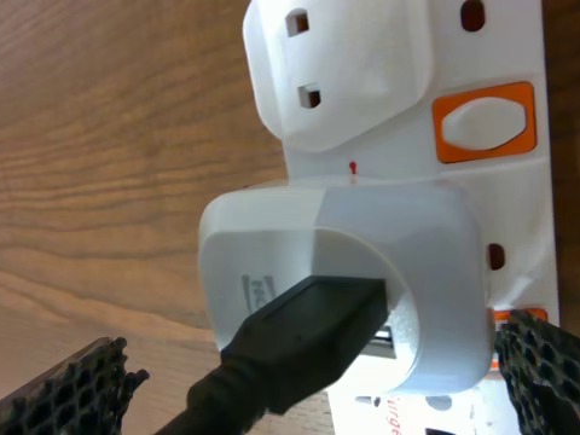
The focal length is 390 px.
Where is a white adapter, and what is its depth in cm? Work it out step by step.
Location: (401, 102)
Opposite edges: (220, 197), (550, 197)
Span in pixels = 550 - 220 = 330 px
Actual span ≈ 7.7 cm
Distance from the camera = focal length * actual span / span in pixels = 390 * 7.7 / 330 = 9.1 cm
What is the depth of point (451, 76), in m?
0.088
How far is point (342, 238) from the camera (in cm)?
7.5
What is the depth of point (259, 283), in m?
0.090
